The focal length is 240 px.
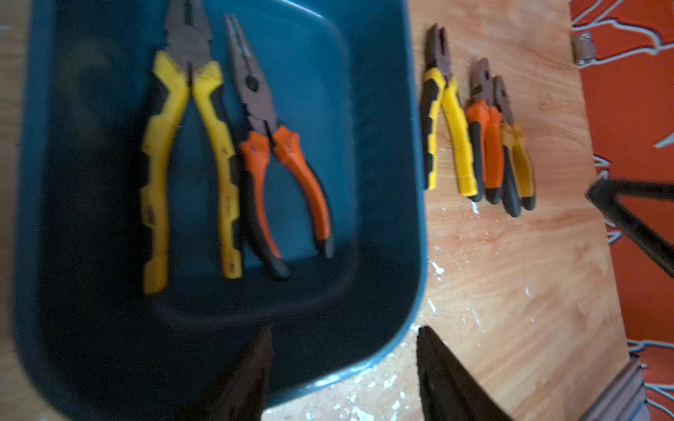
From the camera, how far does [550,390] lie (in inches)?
12.05

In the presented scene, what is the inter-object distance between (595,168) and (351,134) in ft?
1.82

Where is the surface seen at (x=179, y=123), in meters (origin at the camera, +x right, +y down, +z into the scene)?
(-0.100, -0.048, 0.147)

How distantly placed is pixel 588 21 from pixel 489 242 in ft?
1.87

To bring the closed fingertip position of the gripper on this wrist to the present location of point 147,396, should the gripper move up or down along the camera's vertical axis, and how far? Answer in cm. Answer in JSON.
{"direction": "down", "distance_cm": 1.8}

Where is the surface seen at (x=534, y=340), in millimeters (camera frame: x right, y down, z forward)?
(251, 162, 302)

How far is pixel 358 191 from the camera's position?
7.59 inches

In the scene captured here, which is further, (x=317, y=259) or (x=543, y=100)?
(x=543, y=100)

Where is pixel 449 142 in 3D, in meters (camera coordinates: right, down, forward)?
(0.124, -0.066, 0.265)

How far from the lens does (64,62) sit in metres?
0.09

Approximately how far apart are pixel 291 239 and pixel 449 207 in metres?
0.17

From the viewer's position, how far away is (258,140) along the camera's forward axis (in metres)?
0.15

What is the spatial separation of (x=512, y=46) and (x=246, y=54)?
400 millimetres

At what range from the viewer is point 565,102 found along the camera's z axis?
1.385 feet

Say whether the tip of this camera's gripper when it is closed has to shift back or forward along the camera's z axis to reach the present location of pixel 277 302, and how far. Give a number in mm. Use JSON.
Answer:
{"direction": "forward", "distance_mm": 66}

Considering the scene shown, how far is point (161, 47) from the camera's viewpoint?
14.6 cm

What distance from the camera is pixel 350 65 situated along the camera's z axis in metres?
0.20

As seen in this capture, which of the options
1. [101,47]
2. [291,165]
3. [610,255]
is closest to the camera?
[101,47]

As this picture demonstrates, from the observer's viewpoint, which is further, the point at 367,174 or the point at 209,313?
the point at 367,174

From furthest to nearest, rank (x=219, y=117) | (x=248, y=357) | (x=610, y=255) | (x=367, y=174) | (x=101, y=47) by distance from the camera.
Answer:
(x=610, y=255)
(x=367, y=174)
(x=219, y=117)
(x=101, y=47)
(x=248, y=357)

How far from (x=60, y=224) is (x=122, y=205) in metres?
0.04

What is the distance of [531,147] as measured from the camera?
1.143 ft

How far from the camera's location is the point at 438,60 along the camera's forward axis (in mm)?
249

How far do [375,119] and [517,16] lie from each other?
389 mm

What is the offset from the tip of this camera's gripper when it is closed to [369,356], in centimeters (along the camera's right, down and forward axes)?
(1.6, 2.2, 2.5)

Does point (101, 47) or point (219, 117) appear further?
point (219, 117)

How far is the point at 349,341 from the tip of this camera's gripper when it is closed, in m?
0.04
